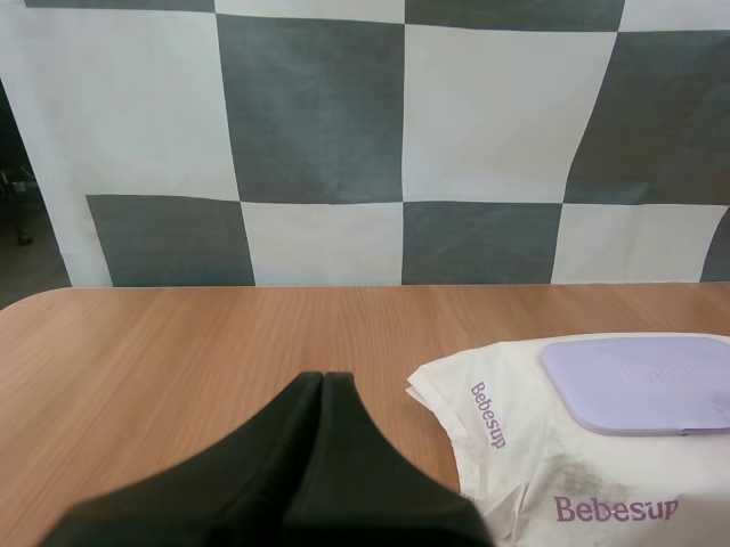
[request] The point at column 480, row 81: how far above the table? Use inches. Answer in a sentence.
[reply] It's 7.7 inches up.
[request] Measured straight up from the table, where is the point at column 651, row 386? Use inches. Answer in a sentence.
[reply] It's 3.1 inches up.
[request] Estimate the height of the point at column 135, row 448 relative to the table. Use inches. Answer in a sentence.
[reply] Its height is 0.0 inches.
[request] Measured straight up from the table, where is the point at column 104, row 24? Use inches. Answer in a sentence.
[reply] Its height is 9.5 inches.
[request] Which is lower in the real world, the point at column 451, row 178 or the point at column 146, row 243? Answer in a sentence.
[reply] It's the point at column 146, row 243.
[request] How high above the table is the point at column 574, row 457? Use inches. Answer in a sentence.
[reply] It's 2.6 inches up.
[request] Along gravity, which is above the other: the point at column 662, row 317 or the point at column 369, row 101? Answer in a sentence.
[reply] It's the point at column 369, row 101.
